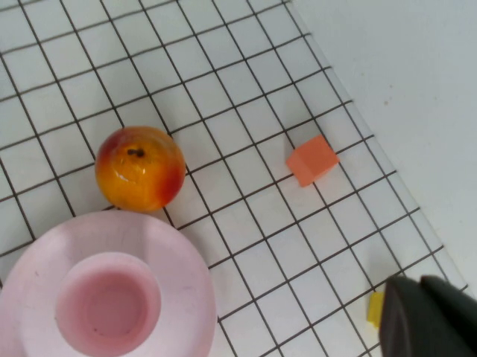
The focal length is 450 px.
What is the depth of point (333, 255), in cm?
50.0
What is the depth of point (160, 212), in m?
0.47
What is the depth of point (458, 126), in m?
0.40
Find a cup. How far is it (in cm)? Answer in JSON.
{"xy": [109, 303], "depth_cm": 41.2}
